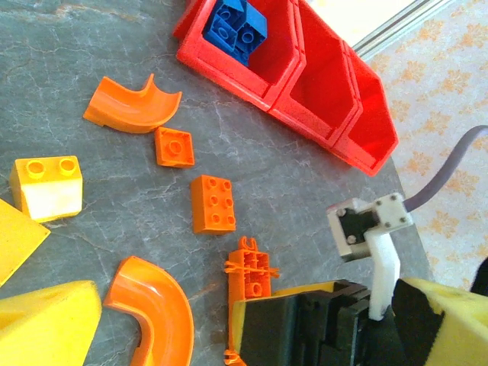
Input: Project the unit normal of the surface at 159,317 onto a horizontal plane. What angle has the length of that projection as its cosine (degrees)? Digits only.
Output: 85
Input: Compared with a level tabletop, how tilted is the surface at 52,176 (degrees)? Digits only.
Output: 0
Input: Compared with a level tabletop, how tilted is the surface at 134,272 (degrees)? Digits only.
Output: 44
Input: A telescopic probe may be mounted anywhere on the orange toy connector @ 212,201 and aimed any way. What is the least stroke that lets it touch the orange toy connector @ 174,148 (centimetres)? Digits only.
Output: 1.1
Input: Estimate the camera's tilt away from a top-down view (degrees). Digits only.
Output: 48
